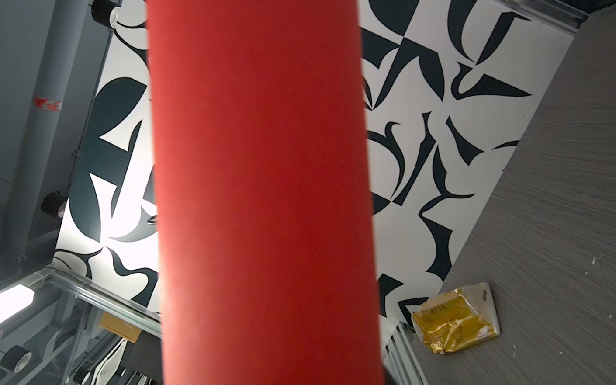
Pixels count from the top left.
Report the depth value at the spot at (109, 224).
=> 73.5 centimeters
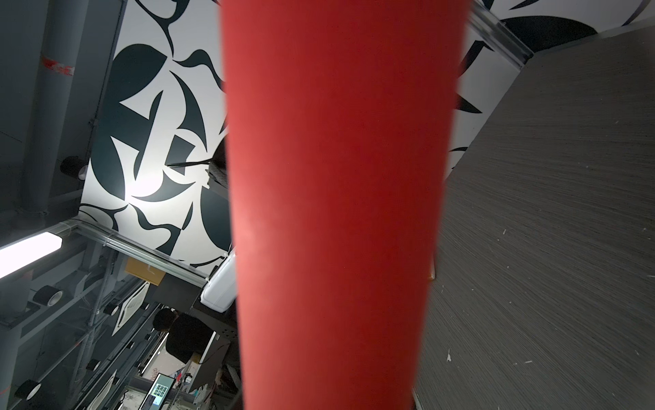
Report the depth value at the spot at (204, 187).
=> 69.7 centimeters
